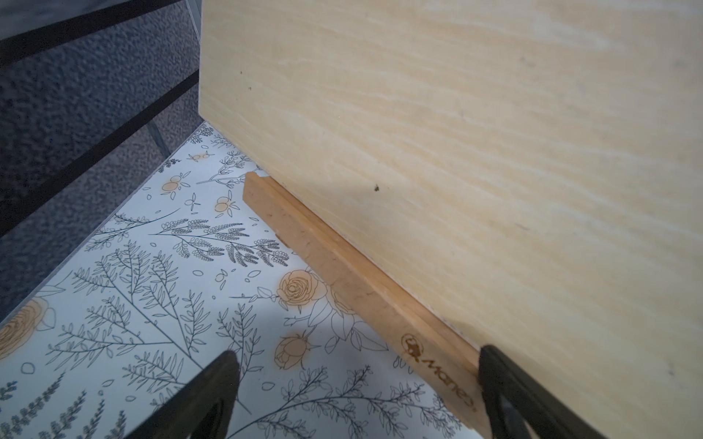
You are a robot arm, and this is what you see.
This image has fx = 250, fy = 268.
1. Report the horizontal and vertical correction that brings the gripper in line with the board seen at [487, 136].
right by 4.7cm, up by 7.2cm
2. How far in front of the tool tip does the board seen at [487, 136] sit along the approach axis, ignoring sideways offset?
3.0cm
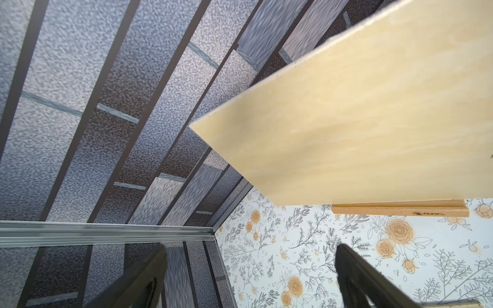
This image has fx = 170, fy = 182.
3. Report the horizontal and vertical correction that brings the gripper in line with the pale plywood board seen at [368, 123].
right by 12.0cm, up by 3.4cm
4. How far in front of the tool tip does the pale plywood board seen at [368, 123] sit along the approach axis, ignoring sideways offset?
10.5cm
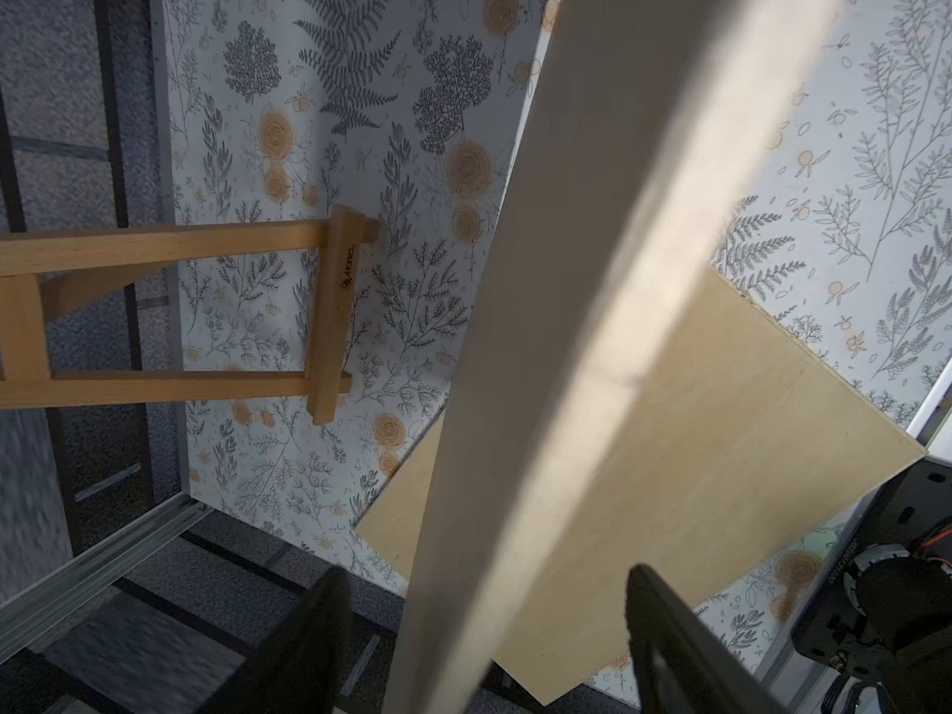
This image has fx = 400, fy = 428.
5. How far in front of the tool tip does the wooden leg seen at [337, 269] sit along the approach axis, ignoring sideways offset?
26.4cm
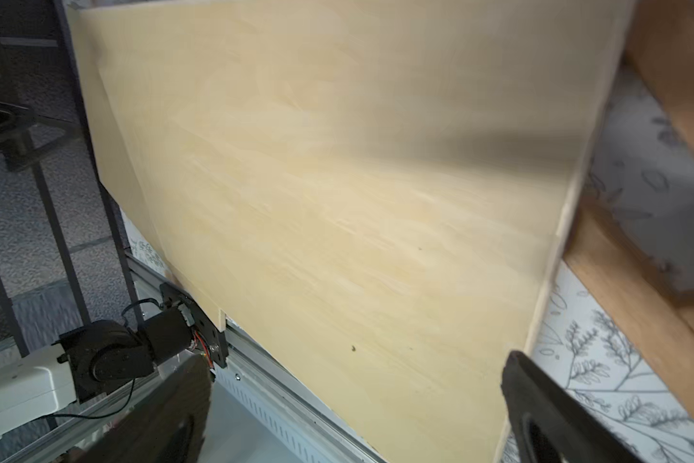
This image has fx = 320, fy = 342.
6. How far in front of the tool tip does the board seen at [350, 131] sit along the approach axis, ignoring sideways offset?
8.7cm
